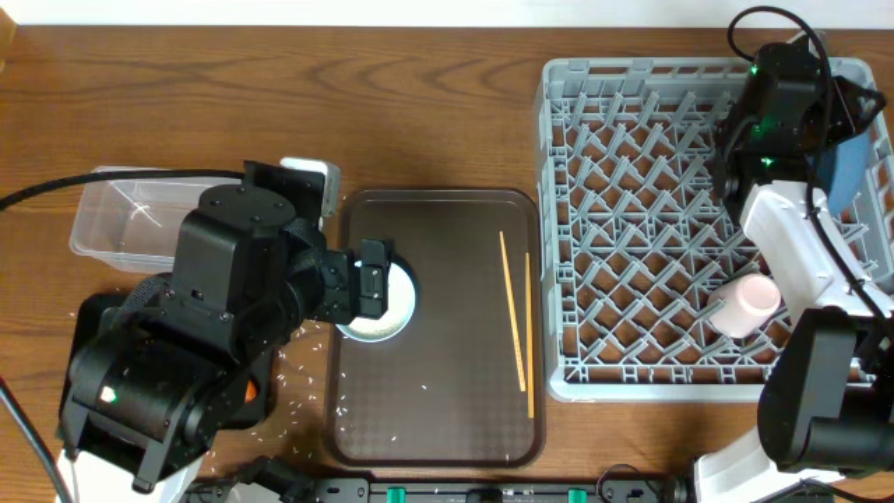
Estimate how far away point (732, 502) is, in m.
0.617
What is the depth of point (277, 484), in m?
0.688
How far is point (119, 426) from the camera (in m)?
0.348
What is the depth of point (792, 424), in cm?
46.1
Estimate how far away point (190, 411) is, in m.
0.353
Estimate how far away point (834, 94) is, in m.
0.669
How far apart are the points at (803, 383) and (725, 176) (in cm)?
24.4
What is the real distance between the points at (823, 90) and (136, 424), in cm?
71.3
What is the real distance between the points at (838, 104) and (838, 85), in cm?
1.9
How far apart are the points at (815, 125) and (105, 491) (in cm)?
71.7
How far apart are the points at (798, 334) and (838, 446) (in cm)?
8.5
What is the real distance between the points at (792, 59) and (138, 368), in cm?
62.0
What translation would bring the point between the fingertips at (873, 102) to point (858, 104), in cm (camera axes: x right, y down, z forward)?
-1.1, -0.1, 1.1
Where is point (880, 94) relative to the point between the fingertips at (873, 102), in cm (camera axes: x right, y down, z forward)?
-0.3, -0.6, -1.7
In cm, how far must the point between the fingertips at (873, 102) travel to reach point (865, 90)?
3.9
